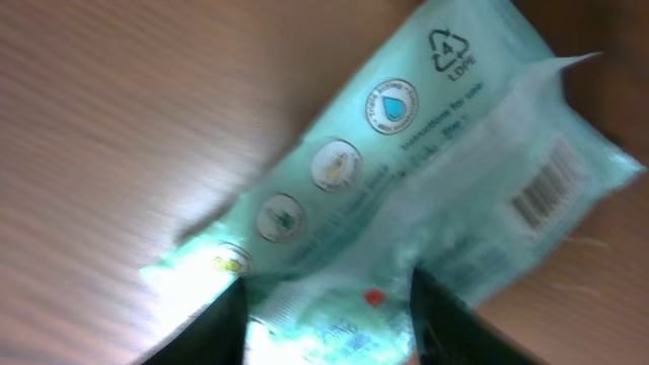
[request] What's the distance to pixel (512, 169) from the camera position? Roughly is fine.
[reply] Roughly 11 cm.
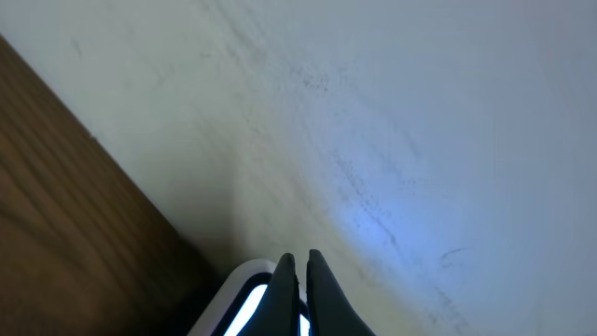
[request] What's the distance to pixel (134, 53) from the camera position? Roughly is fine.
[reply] Roughly 18 cm.
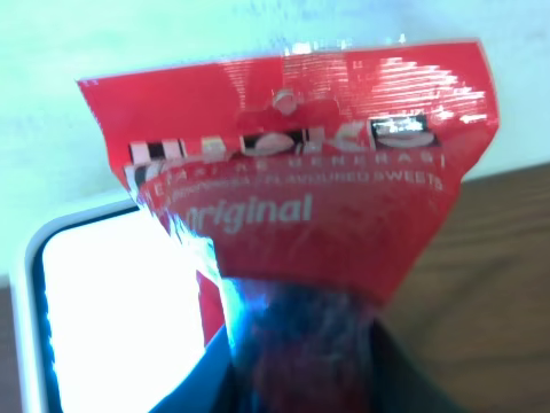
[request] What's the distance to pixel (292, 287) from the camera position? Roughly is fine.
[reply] Roughly 6 cm.
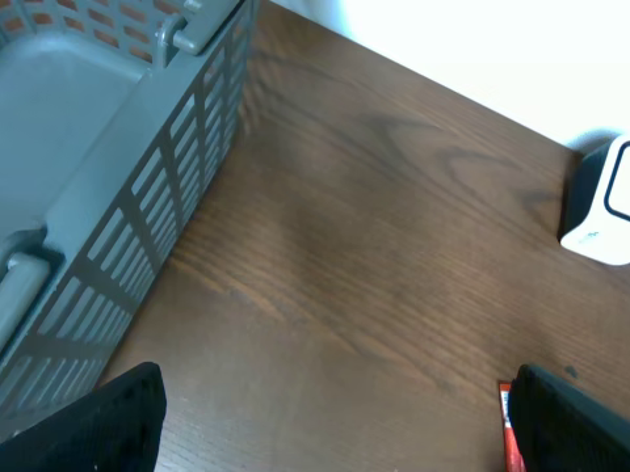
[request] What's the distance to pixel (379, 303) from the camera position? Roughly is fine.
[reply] Roughly 43 cm.
